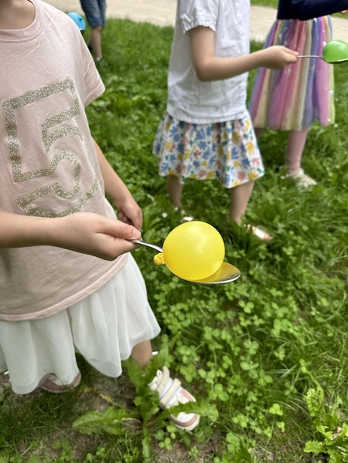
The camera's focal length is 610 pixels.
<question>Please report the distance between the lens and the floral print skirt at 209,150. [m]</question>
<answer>around 1.61 metres</answer>
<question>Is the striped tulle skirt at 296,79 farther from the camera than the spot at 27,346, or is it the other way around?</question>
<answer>the striped tulle skirt at 296,79</answer>
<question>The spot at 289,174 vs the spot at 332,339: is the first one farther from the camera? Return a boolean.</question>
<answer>true</answer>
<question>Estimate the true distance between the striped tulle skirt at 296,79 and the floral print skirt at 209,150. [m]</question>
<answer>around 0.44 metres</answer>
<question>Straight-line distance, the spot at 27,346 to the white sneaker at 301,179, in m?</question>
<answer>around 1.18 metres</answer>
